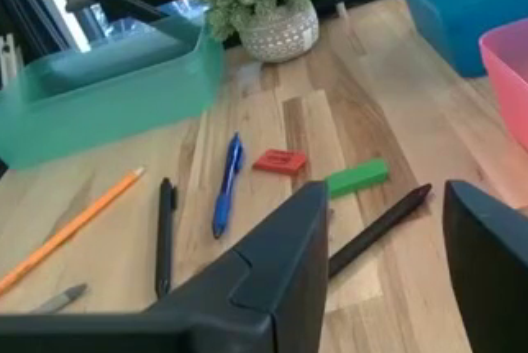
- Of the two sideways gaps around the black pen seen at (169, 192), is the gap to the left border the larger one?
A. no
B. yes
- A. no
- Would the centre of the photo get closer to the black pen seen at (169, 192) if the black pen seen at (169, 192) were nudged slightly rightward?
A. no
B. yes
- B. yes
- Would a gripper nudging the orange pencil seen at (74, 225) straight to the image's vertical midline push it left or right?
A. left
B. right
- B. right
